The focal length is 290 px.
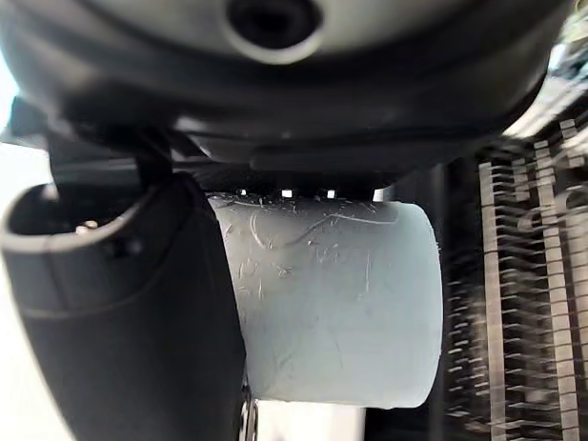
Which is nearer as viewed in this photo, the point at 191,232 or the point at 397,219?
the point at 191,232

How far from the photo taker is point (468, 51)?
4.8cm

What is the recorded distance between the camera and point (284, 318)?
0.285 feet

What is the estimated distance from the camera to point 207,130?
0.189ft

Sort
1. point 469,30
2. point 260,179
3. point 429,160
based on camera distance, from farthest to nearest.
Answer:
point 260,179
point 429,160
point 469,30

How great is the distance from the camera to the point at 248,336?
8.5 cm

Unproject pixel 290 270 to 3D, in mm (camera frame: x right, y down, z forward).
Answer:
(-1, 16, 91)

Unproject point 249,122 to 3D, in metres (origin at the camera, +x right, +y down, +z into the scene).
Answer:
(-0.009, -0.019, 0.056)

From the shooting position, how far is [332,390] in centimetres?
8.4

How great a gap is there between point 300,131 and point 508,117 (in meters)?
0.04

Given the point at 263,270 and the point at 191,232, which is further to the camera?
the point at 263,270

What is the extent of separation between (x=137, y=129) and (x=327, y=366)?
7.8 centimetres

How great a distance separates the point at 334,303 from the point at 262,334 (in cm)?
2.4

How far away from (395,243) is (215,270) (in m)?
0.06

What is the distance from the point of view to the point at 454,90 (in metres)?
0.05

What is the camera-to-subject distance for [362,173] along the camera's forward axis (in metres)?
0.09

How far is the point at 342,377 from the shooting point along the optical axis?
8.4 centimetres
